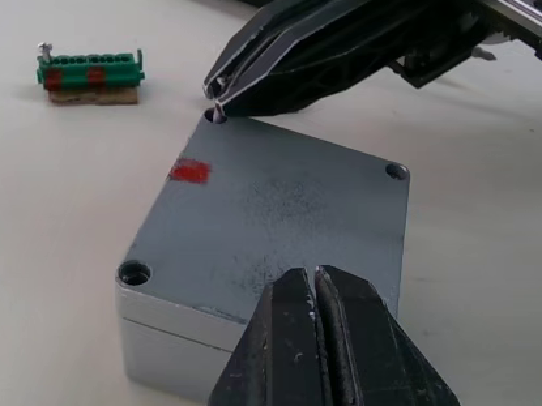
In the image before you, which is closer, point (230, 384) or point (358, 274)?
point (230, 384)

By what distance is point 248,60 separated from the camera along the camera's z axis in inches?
6.49

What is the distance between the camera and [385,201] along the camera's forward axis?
0.502ft

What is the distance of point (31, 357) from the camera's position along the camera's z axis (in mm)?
154

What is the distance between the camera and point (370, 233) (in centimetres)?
14.4

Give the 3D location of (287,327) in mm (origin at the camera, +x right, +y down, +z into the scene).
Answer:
(2, 17, 71)

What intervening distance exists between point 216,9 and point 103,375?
0.787ft

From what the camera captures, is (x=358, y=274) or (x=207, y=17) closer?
(x=358, y=274)

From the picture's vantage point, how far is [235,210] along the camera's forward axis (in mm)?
141

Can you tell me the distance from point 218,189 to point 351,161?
43 millimetres

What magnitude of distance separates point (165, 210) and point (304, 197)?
40 mm

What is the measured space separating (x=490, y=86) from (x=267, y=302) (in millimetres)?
290

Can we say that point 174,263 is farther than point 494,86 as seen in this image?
No

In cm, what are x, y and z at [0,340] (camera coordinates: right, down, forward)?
(-8.5, 4.3, 15.6)

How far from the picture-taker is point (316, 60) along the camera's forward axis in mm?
159

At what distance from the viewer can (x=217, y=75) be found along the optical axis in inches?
6.61

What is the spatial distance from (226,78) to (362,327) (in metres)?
0.116

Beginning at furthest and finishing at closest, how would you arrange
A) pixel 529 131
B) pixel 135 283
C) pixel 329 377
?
pixel 529 131 → pixel 135 283 → pixel 329 377

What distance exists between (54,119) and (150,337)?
14.2 cm

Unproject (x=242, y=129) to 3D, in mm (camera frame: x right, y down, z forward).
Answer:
(-9, -22, 160)

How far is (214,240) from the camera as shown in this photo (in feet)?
0.435

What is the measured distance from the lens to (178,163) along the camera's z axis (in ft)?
0.490

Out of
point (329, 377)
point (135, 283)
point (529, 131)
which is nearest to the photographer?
point (329, 377)
